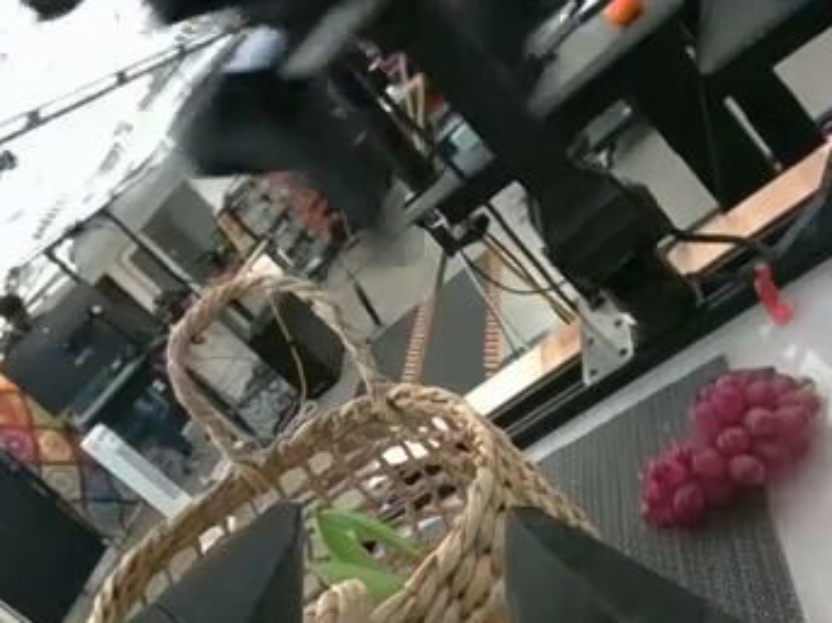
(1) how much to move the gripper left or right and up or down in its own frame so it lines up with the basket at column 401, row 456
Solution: Shift 3.5cm right and 16.8cm down.
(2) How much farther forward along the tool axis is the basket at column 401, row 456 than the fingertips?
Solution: 40.3cm more.
